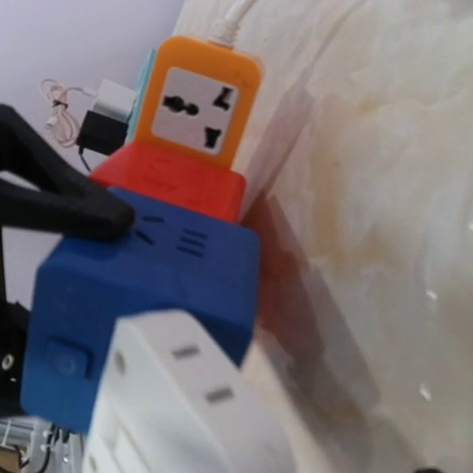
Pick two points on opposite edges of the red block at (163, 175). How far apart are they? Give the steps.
Actual span ≈ 5.9 cm
Edges: (108, 159), (241, 198)
Span in pixels = √((241 - 108)² + (198 - 159)²) = 139 px
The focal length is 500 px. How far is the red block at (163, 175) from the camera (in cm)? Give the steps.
Depth = focal length × actual span / span in pixels = 500 × 5.9 / 139 = 21.2 cm
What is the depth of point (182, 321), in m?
0.115
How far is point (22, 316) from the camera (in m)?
0.205
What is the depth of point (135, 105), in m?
0.537
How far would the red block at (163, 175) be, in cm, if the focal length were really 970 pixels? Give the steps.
Depth = focal length × actual span / span in pixels = 970 × 5.9 / 139 = 41.2 cm
